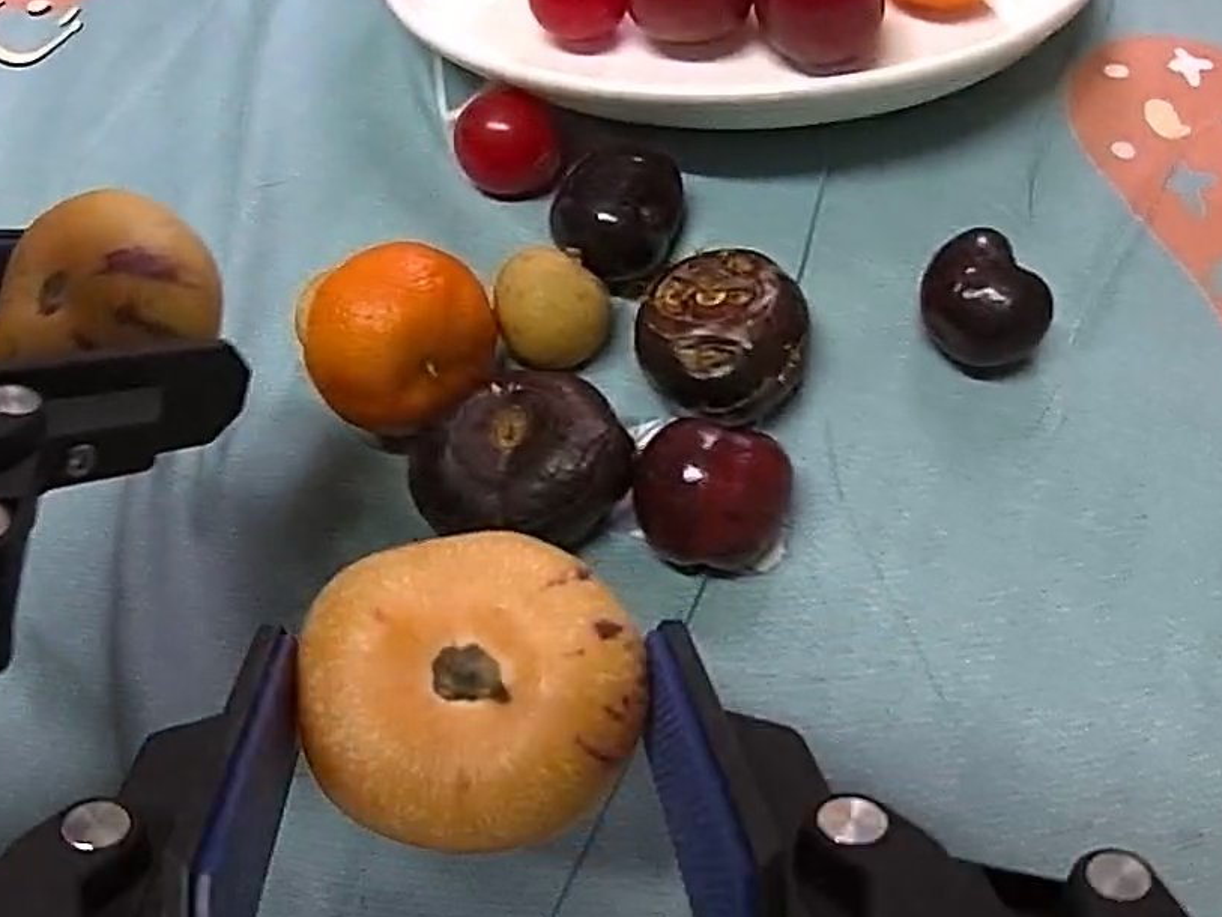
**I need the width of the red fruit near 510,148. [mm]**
30

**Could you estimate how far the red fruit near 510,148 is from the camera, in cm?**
24.5

